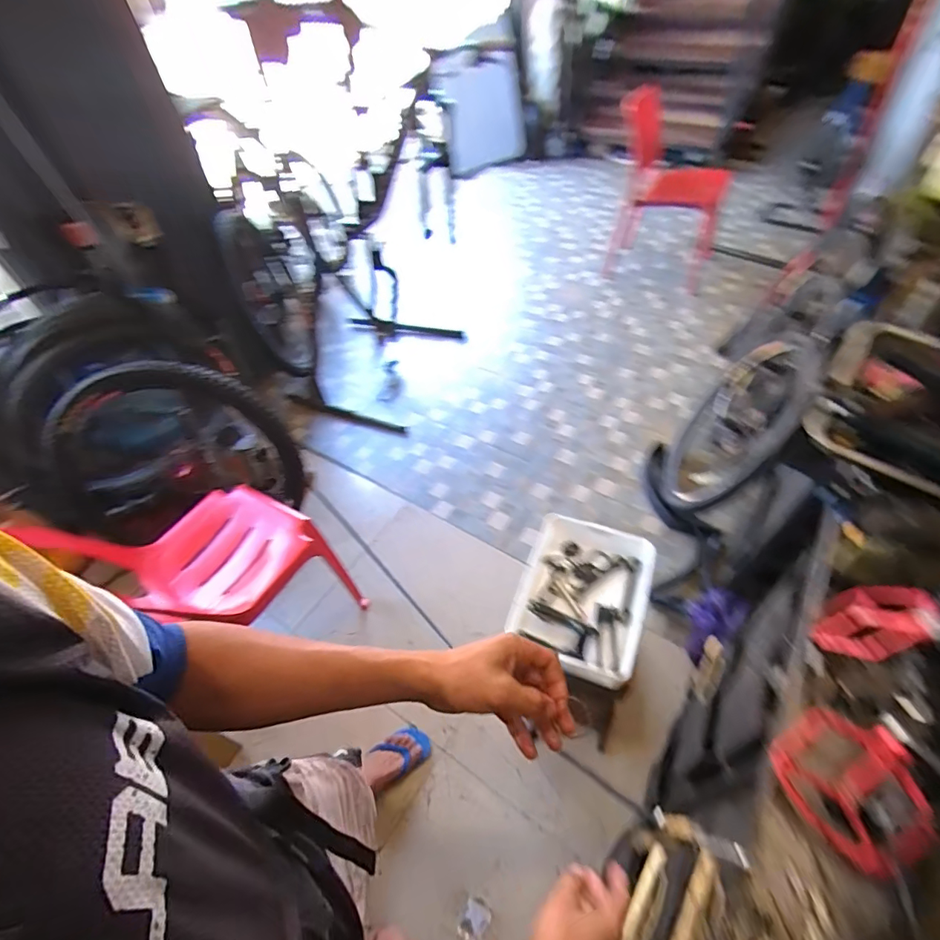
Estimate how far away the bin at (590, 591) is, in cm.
106.9
